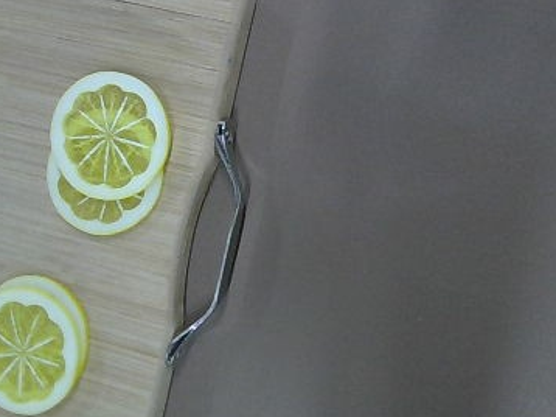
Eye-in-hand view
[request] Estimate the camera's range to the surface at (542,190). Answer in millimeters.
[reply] ~300 mm
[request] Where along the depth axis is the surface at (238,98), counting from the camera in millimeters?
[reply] ~336 mm
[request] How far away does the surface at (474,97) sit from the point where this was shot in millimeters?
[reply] ~306 mm
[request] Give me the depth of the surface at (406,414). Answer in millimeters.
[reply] ~322 mm
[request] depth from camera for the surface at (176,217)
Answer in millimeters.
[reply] ~330 mm
